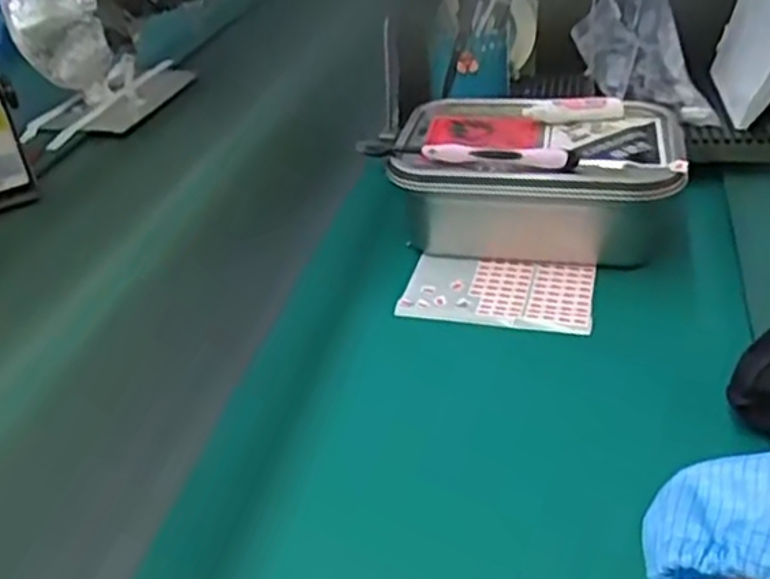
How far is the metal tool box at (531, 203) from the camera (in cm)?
72.4
